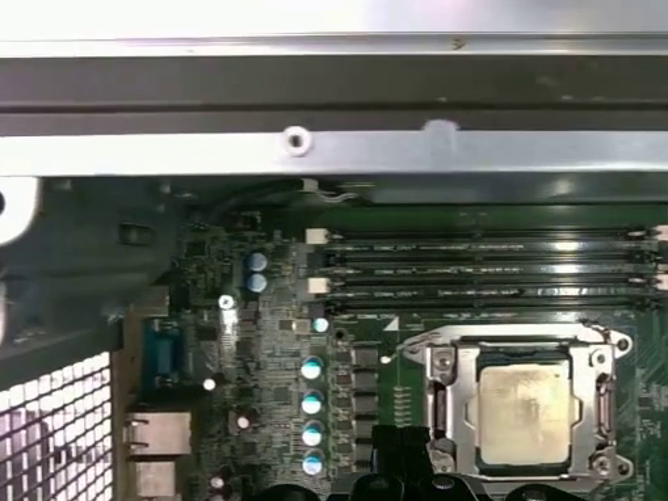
Is the spot at (x=650, y=75) in front of the spot at (x=662, y=336), as seen from the camera?
yes
What is the depth value of the spot at (x=315, y=379)?
It's 23.1 centimeters away.
Can you tell how far the spot at (x=404, y=172) is from the camera?
I'd say 8.3 centimeters.
How far is the spot at (x=209, y=19) from where the picture was taken?
Maybe 26.0 centimeters.
The spot at (x=584, y=388) is how far from the camera?
Estimated at 21.9 centimeters.
I need the actual distance from the spot at (x=662, y=336) to the spot at (x=209, y=19), not the on-screen one.
Straight line: 26.2 centimeters.
What's the depth of the spot at (x=284, y=378) in this frame?
I'd estimate 23.2 centimeters.
